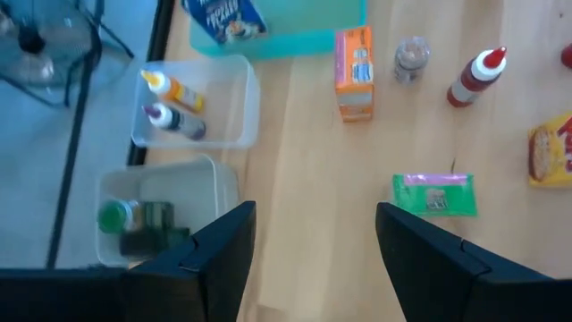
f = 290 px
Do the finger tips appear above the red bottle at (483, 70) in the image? no
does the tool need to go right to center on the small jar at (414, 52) yes
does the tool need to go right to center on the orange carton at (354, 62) yes
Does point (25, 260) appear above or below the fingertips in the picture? below
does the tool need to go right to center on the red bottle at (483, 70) yes
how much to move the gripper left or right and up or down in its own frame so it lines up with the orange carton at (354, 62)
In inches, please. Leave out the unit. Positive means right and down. (2.2, -2.1)
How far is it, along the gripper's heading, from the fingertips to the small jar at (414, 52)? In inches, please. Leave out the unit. 11.0
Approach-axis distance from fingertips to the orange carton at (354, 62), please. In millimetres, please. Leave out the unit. 219
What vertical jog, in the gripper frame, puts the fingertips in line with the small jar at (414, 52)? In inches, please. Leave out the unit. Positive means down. -2.5
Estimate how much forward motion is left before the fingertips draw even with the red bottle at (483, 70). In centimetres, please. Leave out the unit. 21.2
